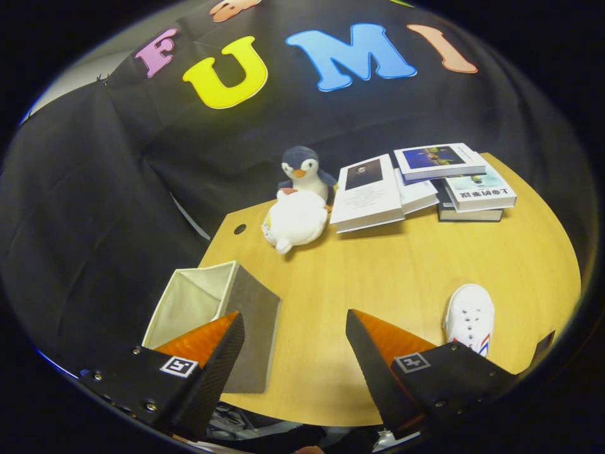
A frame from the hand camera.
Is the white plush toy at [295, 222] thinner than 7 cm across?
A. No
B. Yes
A

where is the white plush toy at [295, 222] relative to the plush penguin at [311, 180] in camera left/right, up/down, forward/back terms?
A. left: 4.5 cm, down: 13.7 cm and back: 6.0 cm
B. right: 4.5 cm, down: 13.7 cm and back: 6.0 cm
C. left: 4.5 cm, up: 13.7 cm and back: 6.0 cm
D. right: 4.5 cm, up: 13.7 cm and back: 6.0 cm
A

